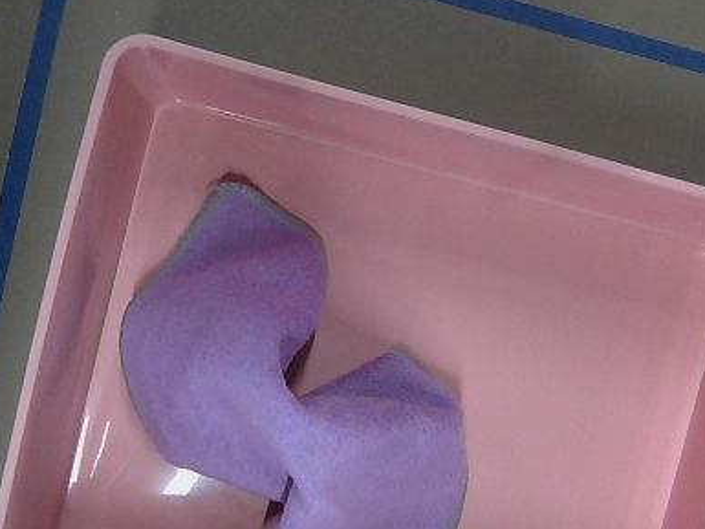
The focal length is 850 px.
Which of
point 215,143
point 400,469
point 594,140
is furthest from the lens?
point 594,140

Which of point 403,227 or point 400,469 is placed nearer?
point 400,469

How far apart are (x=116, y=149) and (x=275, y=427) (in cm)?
12.7

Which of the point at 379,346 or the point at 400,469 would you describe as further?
the point at 379,346

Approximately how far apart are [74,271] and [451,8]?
223 mm

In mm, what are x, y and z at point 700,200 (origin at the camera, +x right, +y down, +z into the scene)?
(138, -25, 339)

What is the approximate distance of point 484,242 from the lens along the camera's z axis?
421 mm

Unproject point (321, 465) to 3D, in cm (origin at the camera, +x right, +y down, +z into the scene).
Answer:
(-1.3, 8.1, 34.2)

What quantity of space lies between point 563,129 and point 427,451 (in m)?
0.174

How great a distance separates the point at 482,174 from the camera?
0.404m

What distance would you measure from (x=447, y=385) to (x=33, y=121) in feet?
0.771

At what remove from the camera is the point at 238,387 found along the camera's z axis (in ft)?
1.114

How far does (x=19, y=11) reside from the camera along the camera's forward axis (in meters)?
0.385

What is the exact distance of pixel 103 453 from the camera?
399 millimetres

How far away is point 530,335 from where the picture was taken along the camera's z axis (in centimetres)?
42.8

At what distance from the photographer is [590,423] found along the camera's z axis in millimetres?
435

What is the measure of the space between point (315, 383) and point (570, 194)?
0.500ft

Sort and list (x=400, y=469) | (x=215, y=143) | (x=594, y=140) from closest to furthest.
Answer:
1. (x=400, y=469)
2. (x=215, y=143)
3. (x=594, y=140)

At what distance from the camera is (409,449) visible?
1.225ft

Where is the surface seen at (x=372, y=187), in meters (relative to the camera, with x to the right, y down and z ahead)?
(0.010, -0.037, 0.411)

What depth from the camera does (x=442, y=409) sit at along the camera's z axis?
0.399m

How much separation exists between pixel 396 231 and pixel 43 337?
0.592 ft

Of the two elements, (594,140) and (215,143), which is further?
(594,140)
